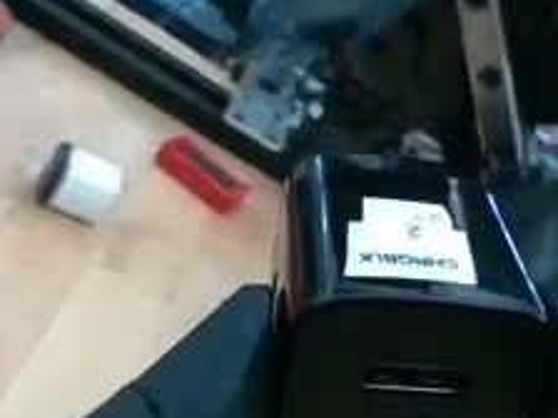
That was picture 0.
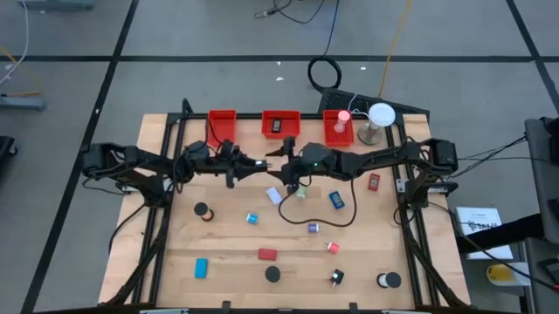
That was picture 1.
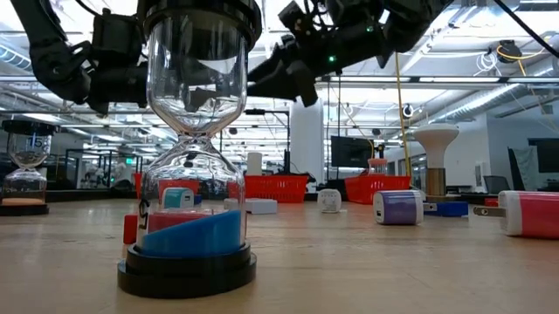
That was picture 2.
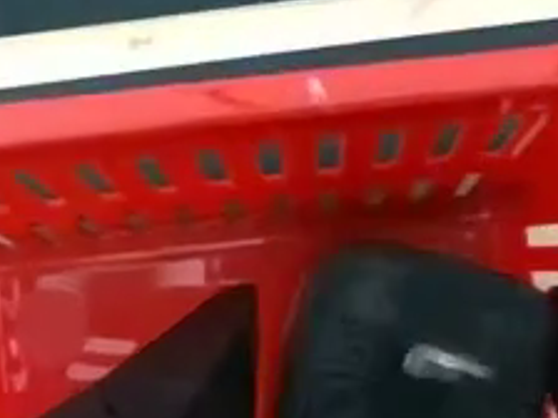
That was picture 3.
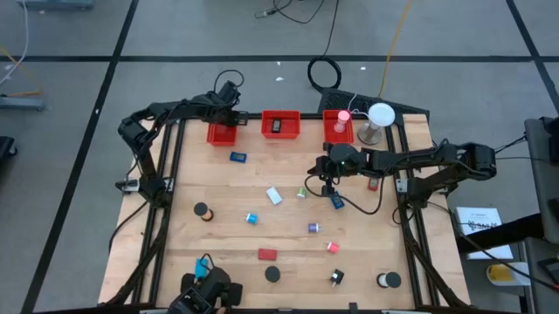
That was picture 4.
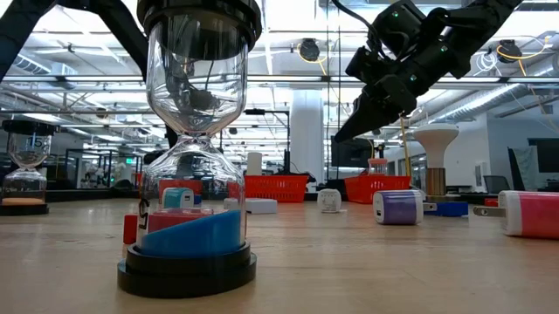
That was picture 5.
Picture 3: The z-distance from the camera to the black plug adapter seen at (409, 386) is 90 millimetres.
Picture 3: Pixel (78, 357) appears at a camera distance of 134 millimetres.
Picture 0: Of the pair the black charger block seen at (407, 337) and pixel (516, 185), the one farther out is pixel (516, 185).
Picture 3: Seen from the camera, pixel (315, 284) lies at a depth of 95 millimetres.
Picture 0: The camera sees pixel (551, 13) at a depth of 185 millimetres.
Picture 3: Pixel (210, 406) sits 81 millimetres from the camera.
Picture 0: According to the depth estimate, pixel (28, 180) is 437 millimetres from the camera.
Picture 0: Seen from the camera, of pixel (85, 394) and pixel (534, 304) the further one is pixel (85, 394).
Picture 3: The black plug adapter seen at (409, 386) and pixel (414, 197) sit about 38 millimetres from each other.
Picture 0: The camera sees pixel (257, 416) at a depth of 85 millimetres.
